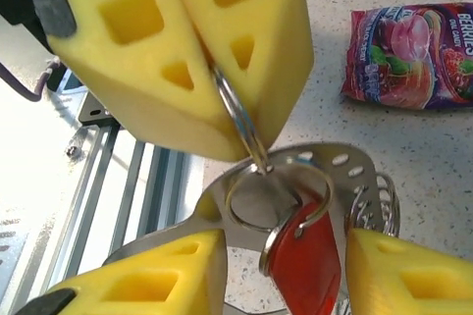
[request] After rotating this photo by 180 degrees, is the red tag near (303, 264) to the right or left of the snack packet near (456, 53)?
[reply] right
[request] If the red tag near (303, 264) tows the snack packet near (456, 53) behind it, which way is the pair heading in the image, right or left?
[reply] left
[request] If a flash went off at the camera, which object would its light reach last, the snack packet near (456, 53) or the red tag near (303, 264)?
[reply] the snack packet
